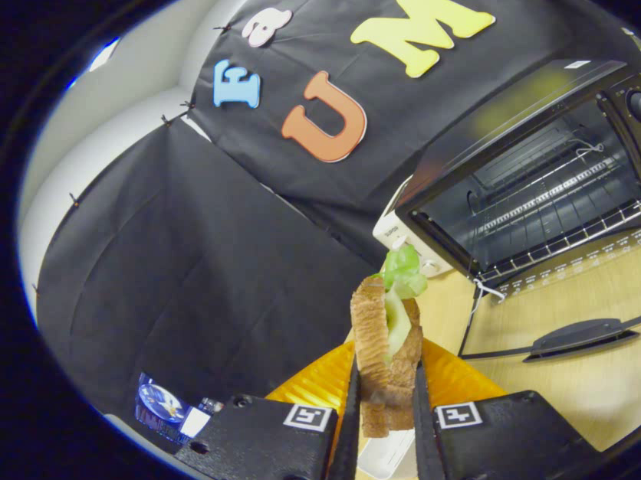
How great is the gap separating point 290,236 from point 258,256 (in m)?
0.155

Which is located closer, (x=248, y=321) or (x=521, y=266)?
(x=521, y=266)

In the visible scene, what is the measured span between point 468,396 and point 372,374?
45 millimetres

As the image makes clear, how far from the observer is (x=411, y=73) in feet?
1.482

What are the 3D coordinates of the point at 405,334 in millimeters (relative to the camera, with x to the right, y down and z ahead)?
(39, 54, 108)

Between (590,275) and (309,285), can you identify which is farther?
(309,285)

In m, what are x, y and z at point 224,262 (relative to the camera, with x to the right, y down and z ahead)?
(-0.336, 0.086, 0.800)

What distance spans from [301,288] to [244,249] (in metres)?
0.255

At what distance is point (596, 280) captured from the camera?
0.421 ft

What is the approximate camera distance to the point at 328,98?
621mm

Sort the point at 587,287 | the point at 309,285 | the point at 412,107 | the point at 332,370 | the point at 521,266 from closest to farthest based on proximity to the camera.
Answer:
the point at 332,370
the point at 587,287
the point at 521,266
the point at 412,107
the point at 309,285

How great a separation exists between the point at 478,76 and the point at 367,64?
29.3cm

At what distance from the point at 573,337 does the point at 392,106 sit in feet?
2.203

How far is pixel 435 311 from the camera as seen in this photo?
366 millimetres

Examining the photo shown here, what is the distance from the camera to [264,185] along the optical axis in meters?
0.988

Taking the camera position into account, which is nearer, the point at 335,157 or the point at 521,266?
the point at 521,266

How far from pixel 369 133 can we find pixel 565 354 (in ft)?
2.308

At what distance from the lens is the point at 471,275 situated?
263 millimetres

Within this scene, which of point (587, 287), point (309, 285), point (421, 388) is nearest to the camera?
point (421, 388)

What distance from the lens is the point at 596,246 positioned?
0.147 meters

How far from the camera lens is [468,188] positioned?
364 millimetres

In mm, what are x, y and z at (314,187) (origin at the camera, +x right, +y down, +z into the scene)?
(-26, -211, 856)

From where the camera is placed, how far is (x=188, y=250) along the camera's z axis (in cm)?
76.6
